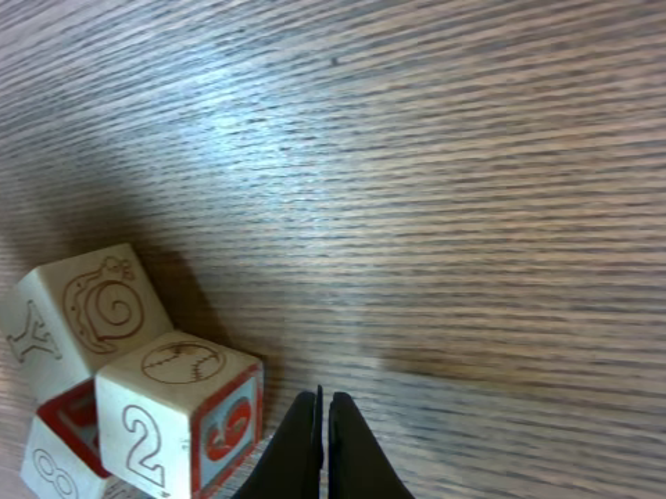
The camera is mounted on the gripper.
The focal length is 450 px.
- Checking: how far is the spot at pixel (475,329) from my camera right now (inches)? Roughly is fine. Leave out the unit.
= 4
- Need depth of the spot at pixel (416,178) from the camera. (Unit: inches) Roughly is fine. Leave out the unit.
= 4
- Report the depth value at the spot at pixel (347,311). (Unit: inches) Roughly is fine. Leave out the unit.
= 4
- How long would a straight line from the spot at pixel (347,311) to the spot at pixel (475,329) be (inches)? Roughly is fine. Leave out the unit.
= 1
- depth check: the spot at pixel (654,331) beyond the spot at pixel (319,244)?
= No
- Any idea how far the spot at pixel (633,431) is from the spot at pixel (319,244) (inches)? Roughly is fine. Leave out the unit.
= 3
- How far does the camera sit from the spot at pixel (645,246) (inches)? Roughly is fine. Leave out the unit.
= 3
